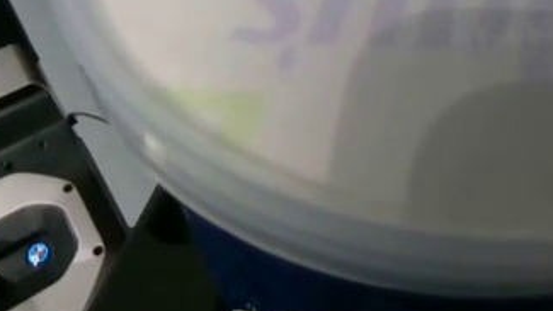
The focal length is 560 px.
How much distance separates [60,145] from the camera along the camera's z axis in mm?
523

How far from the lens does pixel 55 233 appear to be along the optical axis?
0.511 m

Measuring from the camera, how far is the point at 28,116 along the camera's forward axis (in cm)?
52.4

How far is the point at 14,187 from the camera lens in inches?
20.14

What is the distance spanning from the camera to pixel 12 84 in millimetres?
511
